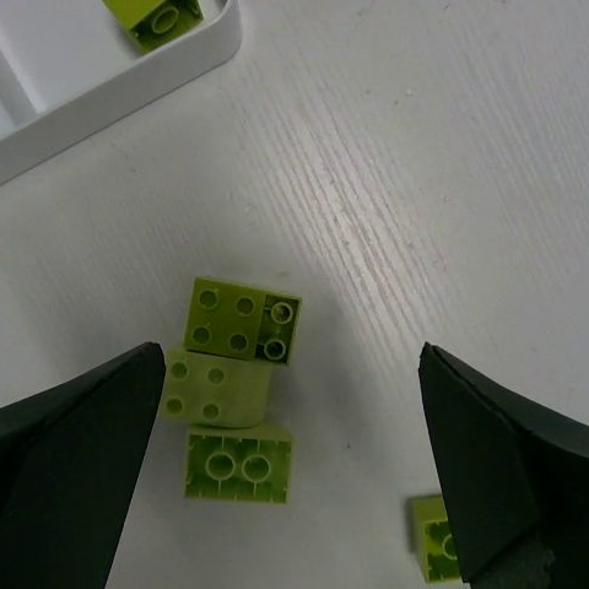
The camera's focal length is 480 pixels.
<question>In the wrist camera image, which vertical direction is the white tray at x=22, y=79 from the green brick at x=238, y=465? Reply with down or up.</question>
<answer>Up</answer>
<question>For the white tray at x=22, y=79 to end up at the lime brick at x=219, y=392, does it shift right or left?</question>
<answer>Right</answer>
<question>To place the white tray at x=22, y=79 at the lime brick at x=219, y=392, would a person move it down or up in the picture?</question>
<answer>Down</answer>
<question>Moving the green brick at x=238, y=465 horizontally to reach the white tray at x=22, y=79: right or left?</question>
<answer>Left</answer>
